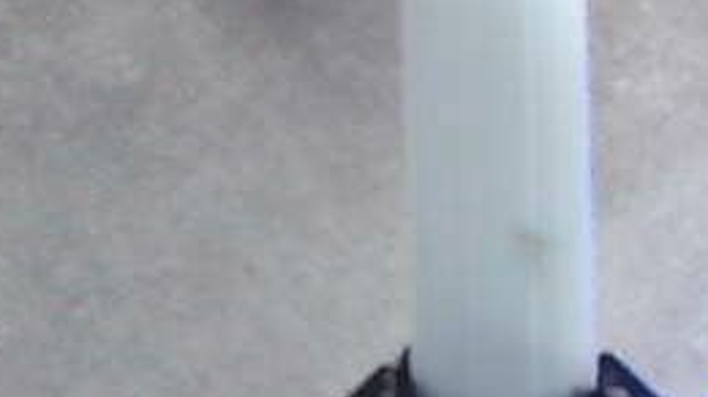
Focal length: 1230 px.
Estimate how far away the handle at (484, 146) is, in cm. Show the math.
True size ≈ 1.7 cm
Edge pixels: (406, 148), (588, 144)
Size in pixels = sqrt((588 - 406)^2 + (148 - 144)^2) = 182 px
Depth = focal length * true size / size in pixels = 1230 * 1.7 / 182 = 11.5 cm
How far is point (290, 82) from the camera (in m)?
0.288
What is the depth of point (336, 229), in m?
0.288
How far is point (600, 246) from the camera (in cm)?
28.7
